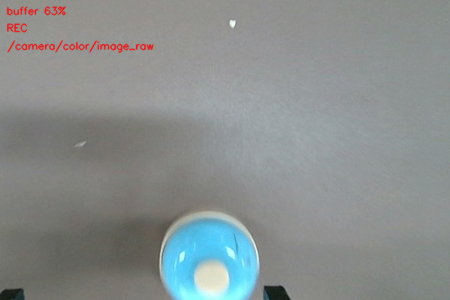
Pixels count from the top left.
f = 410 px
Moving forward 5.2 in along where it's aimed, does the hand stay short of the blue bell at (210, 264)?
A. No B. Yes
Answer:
A. No
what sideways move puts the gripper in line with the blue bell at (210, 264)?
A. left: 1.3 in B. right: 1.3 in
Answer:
B. right: 1.3 in
